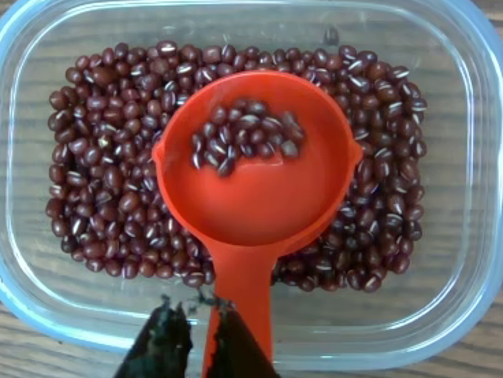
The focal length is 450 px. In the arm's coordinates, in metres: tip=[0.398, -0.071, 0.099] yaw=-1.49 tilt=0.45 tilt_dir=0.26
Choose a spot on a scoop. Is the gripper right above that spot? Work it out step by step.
Scoop: pixel (257, 212)
Where the gripper would land: (217, 290)
Error right in the image ≈ 0.013 m
Error up in the image ≈ 0.021 m
Image right, in the arm's axes = (cos(yaw), sin(yaw)) = (cos(-1.49), sin(-1.49)) = (0.081, -0.997)
Image up, in the arm's axes = (-sin(yaw), cos(yaw)) = (0.997, 0.081)
Move = error right × image right + error up × image up = 0.013 × (0.081, -0.997) + 0.021 × (0.997, 0.081) = (0.022, -0.011) m
Goal = tip + move = (0.398, -0.071) + (0.022, -0.011) = (0.420, -0.082) m
Distance to move = √(0.022² + (-0.011)²) = 0.025 m
Lined up (within 0.02 m)? 0.025 ≥ 0.02, so no
